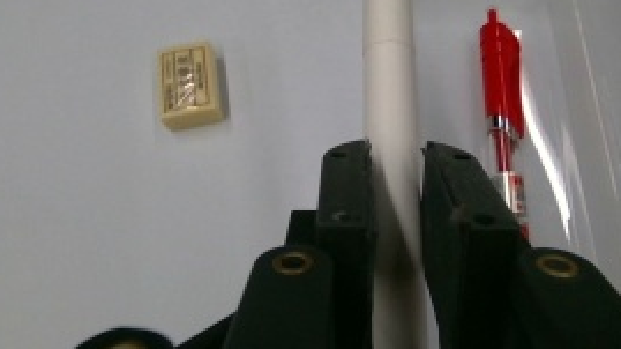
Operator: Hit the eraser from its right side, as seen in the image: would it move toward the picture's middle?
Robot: no
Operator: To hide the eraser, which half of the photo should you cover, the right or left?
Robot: left
